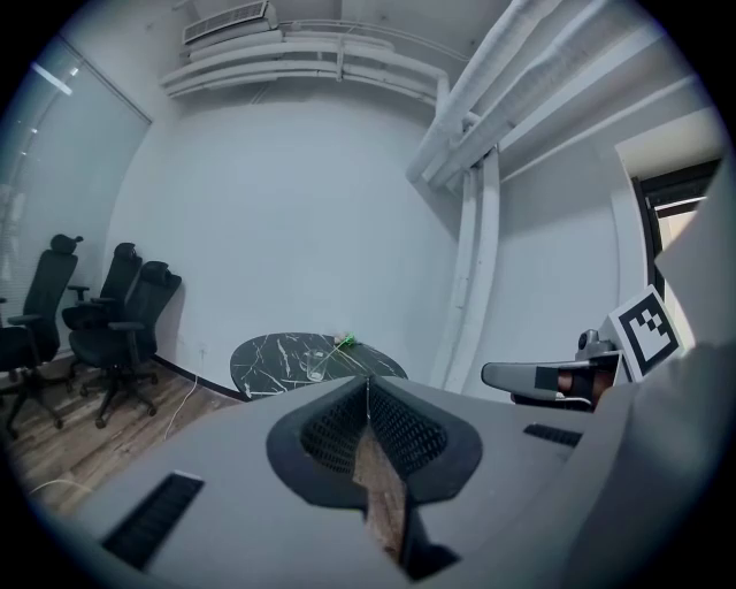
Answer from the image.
how much behind the surface at (x=499, y=284) is the surface at (x=312, y=293)
(in meters)
Answer:
Compared with the surface at (x=499, y=284), the surface at (x=312, y=293) is farther from the lens by 0.29 m.
What is the distance between the camera and the surface at (x=459, y=380), in meters?
Answer:
The surface at (x=459, y=380) is at a depth of 0.78 m.
How far are the surface at (x=467, y=226) and the surface at (x=499, y=284) from each other, in meters?
Answer:
Straight-line distance, the surface at (x=467, y=226) to the surface at (x=499, y=284): 0.41 m.
What is the depth value of the surface at (x=398, y=270), in meters?
Answer:
The depth of the surface at (x=398, y=270) is 1.27 m.
Need depth of the surface at (x=467, y=226) from the camera. (in meters)
Answer:
The camera sees the surface at (x=467, y=226) at a depth of 0.95 m.
Depth of the surface at (x=346, y=258) from the viewer, in meters?
Answer:
The camera is separated from the surface at (x=346, y=258) by 1.22 m.
